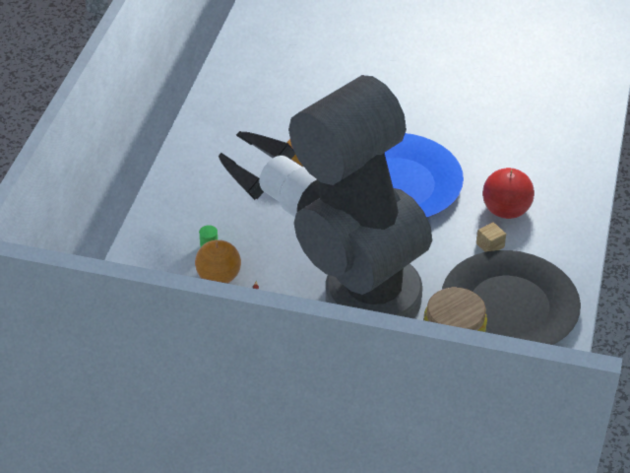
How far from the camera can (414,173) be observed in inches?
89.20

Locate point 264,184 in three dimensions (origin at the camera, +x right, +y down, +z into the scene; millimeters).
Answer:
(-75, -76, 2071)

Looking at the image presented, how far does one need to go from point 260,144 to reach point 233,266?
201mm

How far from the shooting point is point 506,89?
95.63 inches

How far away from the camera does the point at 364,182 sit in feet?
6.22

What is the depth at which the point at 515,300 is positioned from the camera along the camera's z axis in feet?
6.79

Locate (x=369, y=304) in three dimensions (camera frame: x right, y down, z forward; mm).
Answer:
(79, 97, 2019)

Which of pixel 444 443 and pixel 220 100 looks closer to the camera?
pixel 444 443

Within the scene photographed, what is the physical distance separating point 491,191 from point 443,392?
2.528 ft

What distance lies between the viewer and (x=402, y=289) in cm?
204.1

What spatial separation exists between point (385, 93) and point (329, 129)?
10.6 cm

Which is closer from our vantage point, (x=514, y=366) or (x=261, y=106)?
(x=514, y=366)

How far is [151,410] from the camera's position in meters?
1.58

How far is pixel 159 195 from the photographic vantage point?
2233mm

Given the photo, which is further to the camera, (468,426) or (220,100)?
(220,100)

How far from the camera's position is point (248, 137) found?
215.2 centimetres

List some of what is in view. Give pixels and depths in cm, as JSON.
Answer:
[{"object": "plate", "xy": [520, 295], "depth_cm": 207.6}]

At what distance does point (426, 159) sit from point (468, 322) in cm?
47.4
